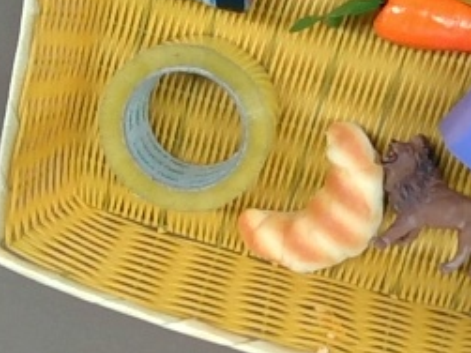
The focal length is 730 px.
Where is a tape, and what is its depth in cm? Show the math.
Pixel: (171, 183)
Edges: (100, 123), (274, 123)
Apparent span = 274 - 100 = 174 px
Real span ≈ 11.2 cm
Distance from the camera = focal length × real span / apparent span = 730 × 11.2 / 174 = 47.0 cm
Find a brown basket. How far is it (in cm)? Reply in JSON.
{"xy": [383, 320], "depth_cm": 51.4}
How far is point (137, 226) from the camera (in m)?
0.534
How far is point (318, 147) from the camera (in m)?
0.512
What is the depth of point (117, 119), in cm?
46.5
